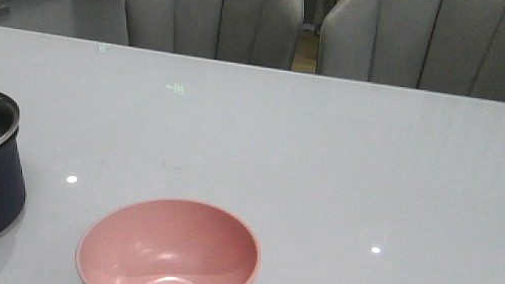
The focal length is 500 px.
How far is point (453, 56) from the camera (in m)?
1.117
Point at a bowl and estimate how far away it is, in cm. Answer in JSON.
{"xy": [168, 253], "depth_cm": 41.7}
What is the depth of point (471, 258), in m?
0.458
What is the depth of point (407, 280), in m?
0.431
